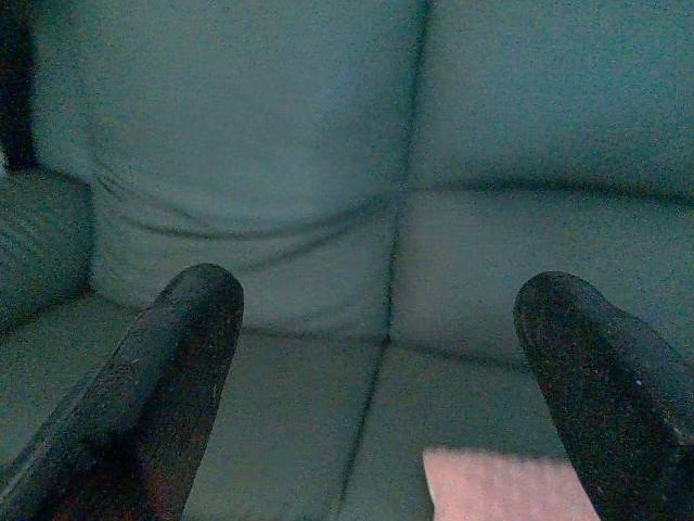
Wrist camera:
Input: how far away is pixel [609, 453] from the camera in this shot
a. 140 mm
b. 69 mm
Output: b
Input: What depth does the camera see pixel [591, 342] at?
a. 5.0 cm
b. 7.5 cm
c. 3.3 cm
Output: b
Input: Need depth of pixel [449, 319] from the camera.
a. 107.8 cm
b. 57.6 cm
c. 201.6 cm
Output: b
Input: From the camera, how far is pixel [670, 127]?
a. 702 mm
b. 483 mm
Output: b
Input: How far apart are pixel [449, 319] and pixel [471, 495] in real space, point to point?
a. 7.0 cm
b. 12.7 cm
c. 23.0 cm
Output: c
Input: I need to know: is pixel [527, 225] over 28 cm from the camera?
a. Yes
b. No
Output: a
